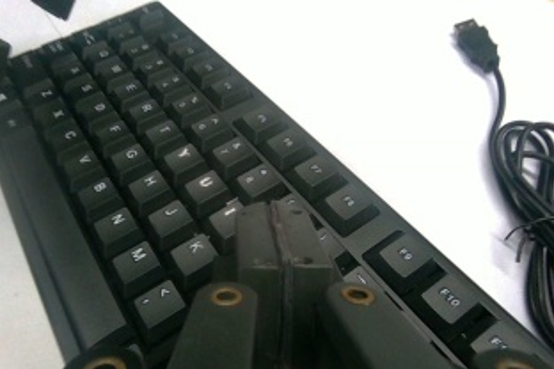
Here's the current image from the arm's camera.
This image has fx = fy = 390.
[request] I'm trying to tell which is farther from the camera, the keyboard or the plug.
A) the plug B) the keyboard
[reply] A
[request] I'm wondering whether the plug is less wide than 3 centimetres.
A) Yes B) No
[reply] A
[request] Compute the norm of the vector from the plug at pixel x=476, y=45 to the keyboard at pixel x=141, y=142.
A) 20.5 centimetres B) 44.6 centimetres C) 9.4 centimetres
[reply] A
